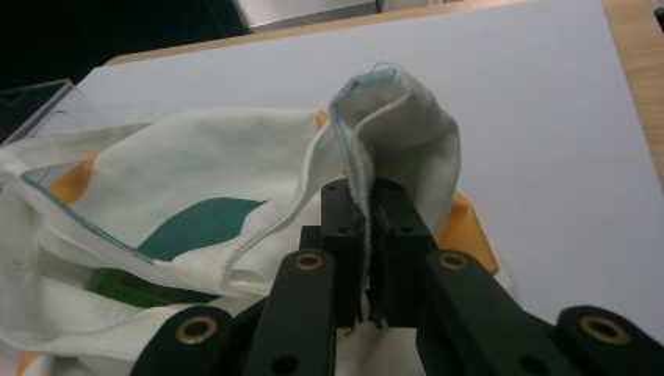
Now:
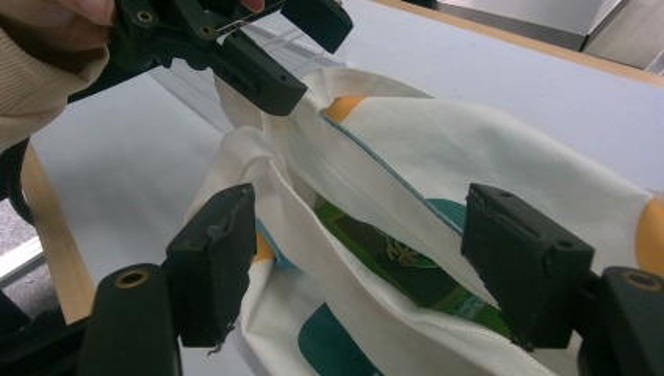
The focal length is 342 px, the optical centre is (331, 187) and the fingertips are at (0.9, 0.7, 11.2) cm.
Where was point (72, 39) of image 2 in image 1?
out of view
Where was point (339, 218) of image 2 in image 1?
[123, 277]
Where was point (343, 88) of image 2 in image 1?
[81, 151]
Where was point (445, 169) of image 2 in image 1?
[192, 176]
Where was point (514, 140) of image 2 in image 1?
[219, 122]
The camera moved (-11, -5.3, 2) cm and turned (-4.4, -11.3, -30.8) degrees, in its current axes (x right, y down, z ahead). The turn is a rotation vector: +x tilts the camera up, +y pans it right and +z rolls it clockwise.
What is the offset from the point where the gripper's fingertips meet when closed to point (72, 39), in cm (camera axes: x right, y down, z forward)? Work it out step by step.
Match in image 1: out of view, so can't triangulate
Depth ≈ 19.1 cm
Right of the camera = (x - centre x) × depth / focal length = (72 - 331) × 19.1 / 342 = -14.5 cm
Down from the camera = (y - centre y) × depth / focal length = (39 - 187) × 19.1 / 342 = -8.3 cm
Offset = (right, down, depth) - fingertips = (-14.5, -8.3, 19.1) - (0.9, 0.7, 11.2) = (-15.4, -9.0, 7.9) cm
Would closing now pinch that exact spot? no
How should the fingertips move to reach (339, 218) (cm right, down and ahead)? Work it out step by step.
Match in image 1: (123, 277)
Lens distortion: small
Corrected for the turn = (123, 277) rotated by (4.4, 11.3, 30.8) degrees = (197, 153)
Disparity in x = 197 - 339 = -142 px
Pixels from centre = 197 - 331 = -134 px
Depth = (focal length × move right - pixels from centre × move ahead) / disparity = (342 × (-11) - (-134) × 2) / (-142) = (-3762 - (-268)) / (-142) = -3494 / (-142) = 24.6 cm
Right of the camera = (x - centre x) × depth / focal length = (339 - 331) × 24.6 / 342 = 0.6 cm
Down from the camera = (y - centre y) × depth / focal length = (218 - 187) × 24.6 / 342 = 2.2 cm
Offset = (right, down, depth) - fingertips = (0.6, 2.2, 24.6) - (0.9, 0.7, 11.2) = (-0.3, 1.5, 13.4) cm
Would closing now pinch that exact spot? no
